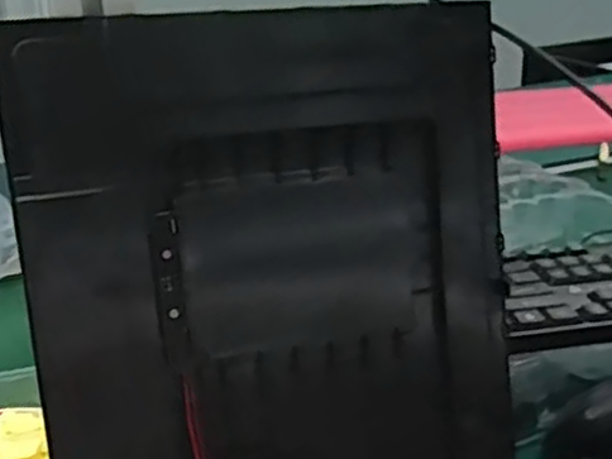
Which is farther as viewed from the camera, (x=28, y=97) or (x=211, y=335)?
(x=211, y=335)

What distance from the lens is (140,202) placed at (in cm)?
36.7

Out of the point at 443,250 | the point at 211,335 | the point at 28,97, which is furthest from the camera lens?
the point at 443,250

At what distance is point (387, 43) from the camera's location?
40.7 centimetres

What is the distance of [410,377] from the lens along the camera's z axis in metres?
0.43

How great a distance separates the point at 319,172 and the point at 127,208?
0.10 meters

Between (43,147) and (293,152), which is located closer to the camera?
(43,147)

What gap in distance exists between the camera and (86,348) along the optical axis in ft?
1.16

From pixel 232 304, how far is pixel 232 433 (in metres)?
0.07

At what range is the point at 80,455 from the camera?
364 mm

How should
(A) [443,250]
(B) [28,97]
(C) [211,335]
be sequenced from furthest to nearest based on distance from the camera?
(A) [443,250] > (C) [211,335] > (B) [28,97]

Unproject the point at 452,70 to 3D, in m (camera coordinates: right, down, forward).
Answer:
(0.073, -0.079, 0.426)

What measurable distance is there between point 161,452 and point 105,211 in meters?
0.12

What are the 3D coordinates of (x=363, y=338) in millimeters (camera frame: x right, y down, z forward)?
(29, 56, 421)

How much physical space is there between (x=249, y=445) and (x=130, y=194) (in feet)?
0.46

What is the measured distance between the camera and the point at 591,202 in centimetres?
85.3

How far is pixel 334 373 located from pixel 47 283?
0.501ft

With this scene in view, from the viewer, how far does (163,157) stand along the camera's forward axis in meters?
0.37

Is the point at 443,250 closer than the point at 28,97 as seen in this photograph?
No

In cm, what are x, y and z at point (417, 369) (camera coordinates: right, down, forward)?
(5.8, 7.4, 42.9)

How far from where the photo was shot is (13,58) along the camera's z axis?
13.61 inches

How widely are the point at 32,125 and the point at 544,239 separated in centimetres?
66.3

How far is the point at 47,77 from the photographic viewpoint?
34.8 cm
